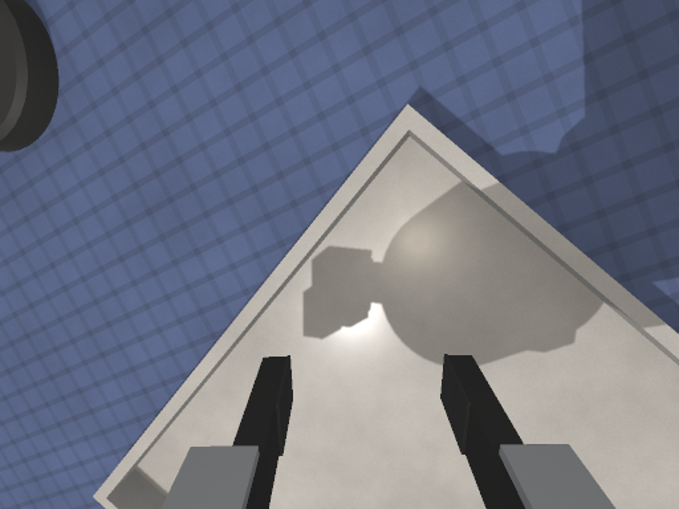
Estimate how far from the lens the spot at pixel x=178, y=423 is. Answer in mm.
=> I'd estimate 228 millimeters.
Tell me: the spot at pixel x=523, y=237 or the spot at pixel x=401, y=467, which is nearer the camera?
=> The spot at pixel x=523, y=237, by the look of it.
Work out how far the spot at pixel x=619, y=1 is from the camera's viewpoint. Answer in mm.
=> The spot at pixel x=619, y=1 sits about 146 millimeters away.
What's the distance between the spot at pixel x=523, y=237 and the spot at pixel x=195, y=420? Answer in mm.
=> Straight line: 214 millimeters.
I want to know how far the spot at pixel x=195, y=420 is from the camera. Answer in mm.
=> Maybe 225 millimeters.
Tell me how far into the scene the spot at pixel x=19, y=199 sits, measured from the camera. Answer in mm.
=> 222 millimeters or so.
